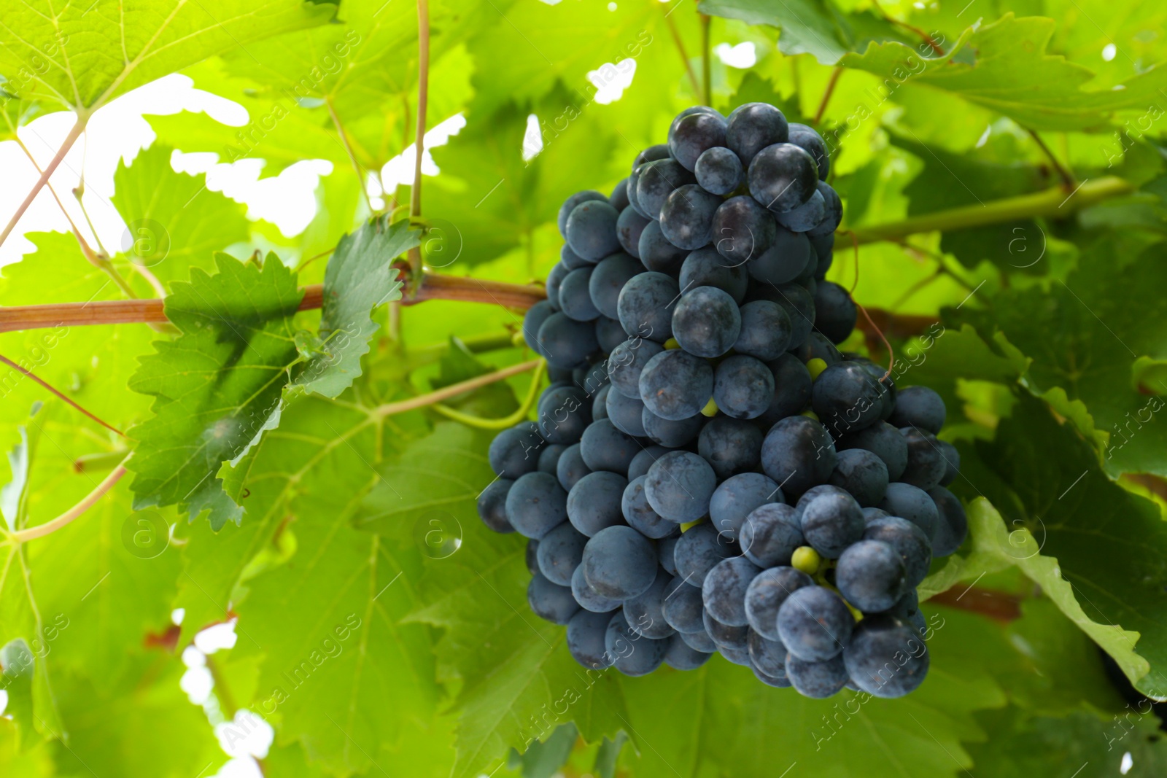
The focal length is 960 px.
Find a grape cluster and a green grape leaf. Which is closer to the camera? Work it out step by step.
Grape cluster: pixel (721, 429), depth ≈ 22.2 cm
Green grape leaf: pixel (214, 383), depth ≈ 25.9 cm
Depths: 22.2 < 25.9
Closer to the camera: grape cluster
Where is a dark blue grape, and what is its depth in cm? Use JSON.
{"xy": [797, 454], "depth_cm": 20.8}
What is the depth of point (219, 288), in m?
0.259
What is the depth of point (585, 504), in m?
0.231
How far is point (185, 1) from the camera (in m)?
0.248
